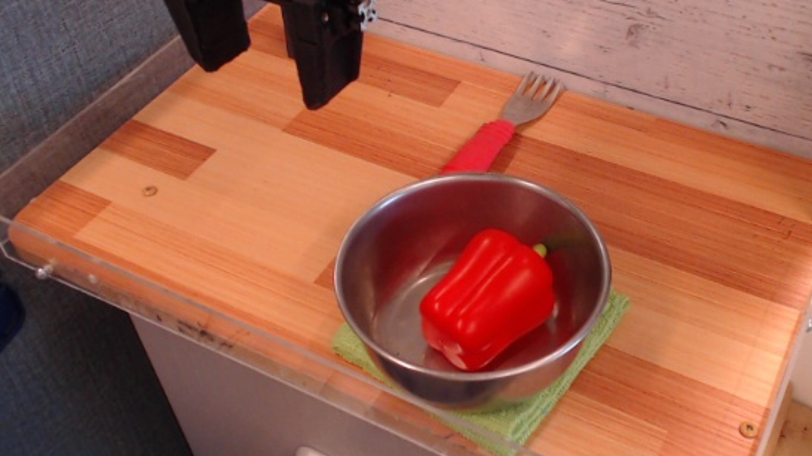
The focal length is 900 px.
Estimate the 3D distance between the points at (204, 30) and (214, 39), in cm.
0.7
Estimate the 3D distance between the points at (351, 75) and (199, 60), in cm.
6.4
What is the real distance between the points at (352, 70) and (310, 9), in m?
0.047
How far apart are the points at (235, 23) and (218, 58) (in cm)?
1.6
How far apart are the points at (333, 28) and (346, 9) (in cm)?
1.0
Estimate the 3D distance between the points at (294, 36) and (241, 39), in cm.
6.7
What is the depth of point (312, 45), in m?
0.319
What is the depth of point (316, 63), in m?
0.324
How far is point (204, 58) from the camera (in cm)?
36.2
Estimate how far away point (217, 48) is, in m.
0.367
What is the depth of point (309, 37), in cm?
31.7
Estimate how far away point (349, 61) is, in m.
0.349
